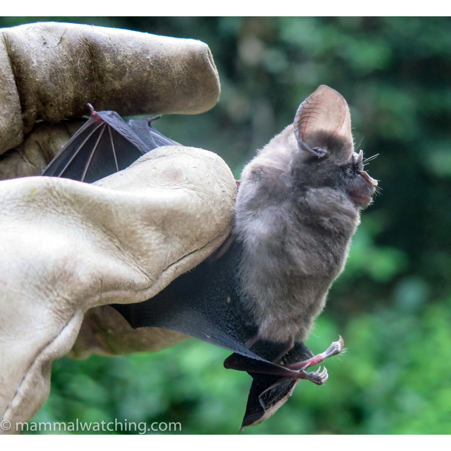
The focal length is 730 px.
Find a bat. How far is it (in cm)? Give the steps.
Pixel: (259, 245)
Edge pixels: (245, 169), (280, 404)
Size in the image = √((280 − 245)² + (404 − 169)²) = 238 px
Physical size ≈ 8.2 cm
Depth = focal length × physical size / size in the image = 730 × 8.2 / 238 = 25.2 cm
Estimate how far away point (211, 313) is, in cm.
25.9
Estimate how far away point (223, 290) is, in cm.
26.0
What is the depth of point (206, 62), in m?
0.287
